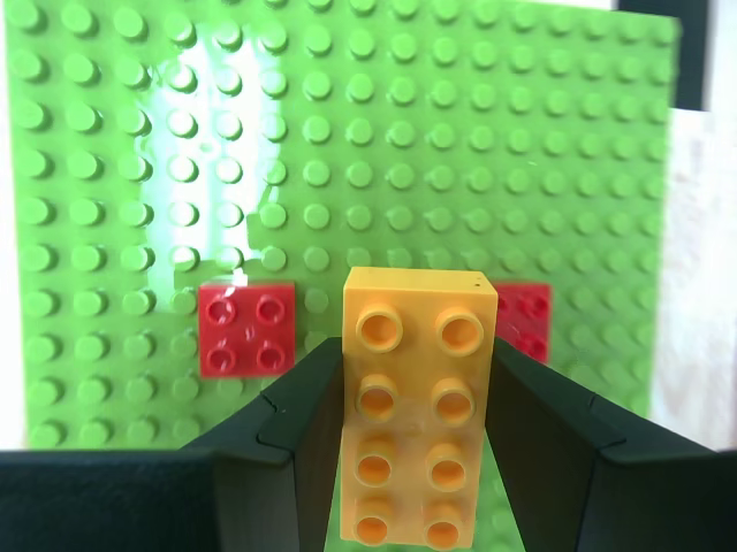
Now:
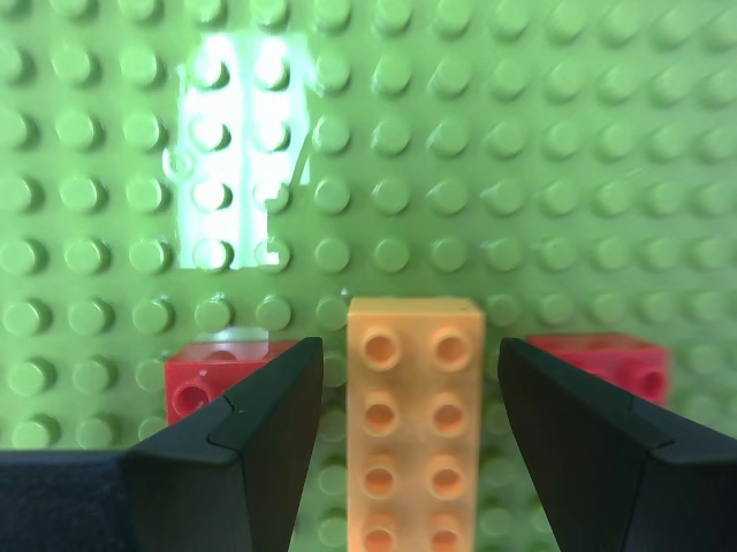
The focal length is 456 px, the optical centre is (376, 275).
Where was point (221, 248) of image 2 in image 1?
[236, 209]
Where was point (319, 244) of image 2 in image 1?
[307, 208]
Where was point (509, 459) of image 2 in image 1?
hidden
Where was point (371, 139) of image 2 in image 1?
[346, 134]
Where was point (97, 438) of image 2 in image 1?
[138, 349]
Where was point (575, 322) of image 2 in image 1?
[491, 270]
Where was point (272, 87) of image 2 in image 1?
[275, 94]
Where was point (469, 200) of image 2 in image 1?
[415, 179]
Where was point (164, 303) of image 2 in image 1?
[191, 248]
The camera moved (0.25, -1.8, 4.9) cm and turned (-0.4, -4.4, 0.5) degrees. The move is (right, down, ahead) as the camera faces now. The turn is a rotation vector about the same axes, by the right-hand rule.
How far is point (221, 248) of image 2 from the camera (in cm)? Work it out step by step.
Same point in image 1: (236, 209)
Lens distortion: small
Corrected for the turn = (236, 209) rotated by (0.4, 4.4, -0.5) degrees = (273, 208)
Shift in x = 273 - 221 = 52 px
Pixels from centre = 273 - 376 = -103 px
Depth = (focal length × move right - pixels from centre × move ahead) / shift = (456 × 0.25 - (-103) × 4.9) / 52 = (114 - (-504.7)) / 52 = 618.7 / 52 = 11.9 cm
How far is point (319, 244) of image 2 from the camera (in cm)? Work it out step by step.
Same point in image 1: (307, 208)
Lens distortion: small
Corrected for the turn = (307, 208) rotated by (0.4, 4.4, -0.5) degrees = (342, 206)
Shift in y = 206 - 244 = -38 px
Pixels from centre = 206 - 275 = -69 px
Depth = (focal length × move down - pixels from centre × move ahead) / shift = (456 × (-1.8) - (-69) × 4.9) / (-38) = (-820.8 - (-338.1)) / (-38) = -482.7 / (-38) = 12.7 cm
